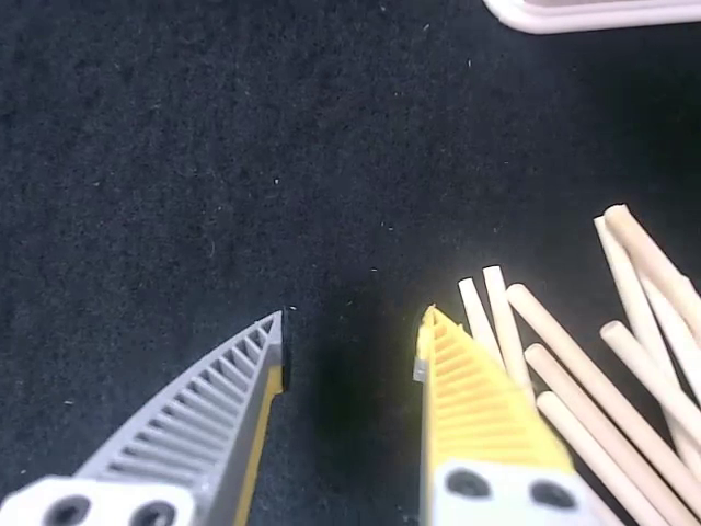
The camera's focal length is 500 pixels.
Operator: Give me the depth of the spot at pixel column 613, row 269.
Robot: 136 millimeters.
Operator: How much further from the camera does the spot at pixel column 309, row 59 appear to be than the spot at pixel column 653, row 346?
Robot: 33 millimeters.
Operator: Report the depth value at the spot at pixel column 564, row 195.
Robot: 143 millimeters.
